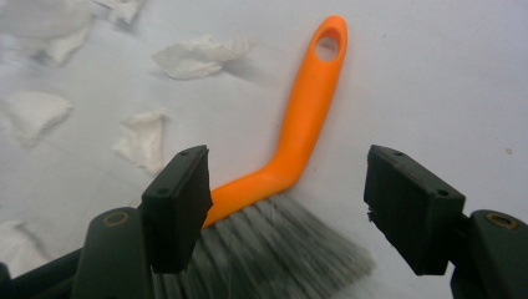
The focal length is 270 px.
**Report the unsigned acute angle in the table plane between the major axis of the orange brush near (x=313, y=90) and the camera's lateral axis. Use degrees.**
~59 degrees

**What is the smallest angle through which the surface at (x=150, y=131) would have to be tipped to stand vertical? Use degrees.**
~51 degrees

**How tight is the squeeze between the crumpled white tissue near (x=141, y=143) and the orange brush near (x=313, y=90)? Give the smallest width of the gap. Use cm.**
~4.1 cm

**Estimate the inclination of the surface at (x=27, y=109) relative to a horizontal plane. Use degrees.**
~2 degrees

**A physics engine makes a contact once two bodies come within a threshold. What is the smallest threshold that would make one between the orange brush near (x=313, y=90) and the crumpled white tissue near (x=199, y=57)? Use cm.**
~3.7 cm

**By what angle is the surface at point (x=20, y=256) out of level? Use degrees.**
~1 degree

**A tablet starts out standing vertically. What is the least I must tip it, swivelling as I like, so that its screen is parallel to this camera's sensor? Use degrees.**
~77 degrees

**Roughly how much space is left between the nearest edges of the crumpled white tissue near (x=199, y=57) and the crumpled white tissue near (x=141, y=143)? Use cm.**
~2.5 cm

